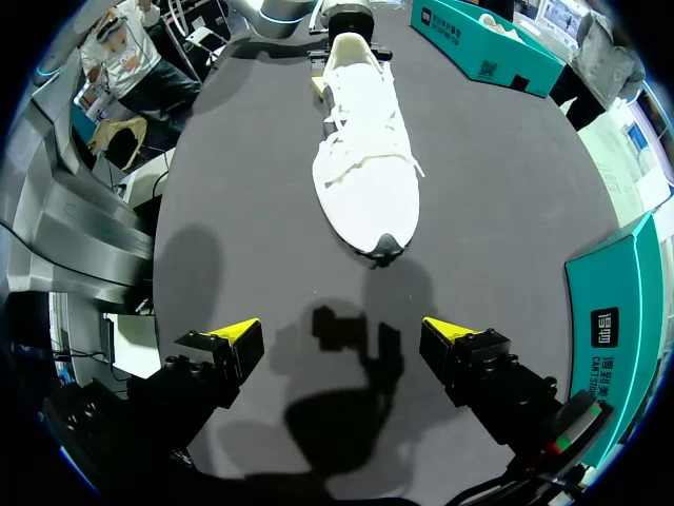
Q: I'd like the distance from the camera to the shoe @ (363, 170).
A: 19.5 centimeters
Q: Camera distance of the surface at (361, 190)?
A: 19.5 centimeters
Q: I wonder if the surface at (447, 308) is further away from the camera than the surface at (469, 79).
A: no
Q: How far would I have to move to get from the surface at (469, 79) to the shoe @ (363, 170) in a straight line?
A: 40.0 centimeters
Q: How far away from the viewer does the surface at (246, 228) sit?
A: 25.6 centimeters
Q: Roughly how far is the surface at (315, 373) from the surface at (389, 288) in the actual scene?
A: 11.9 centimeters
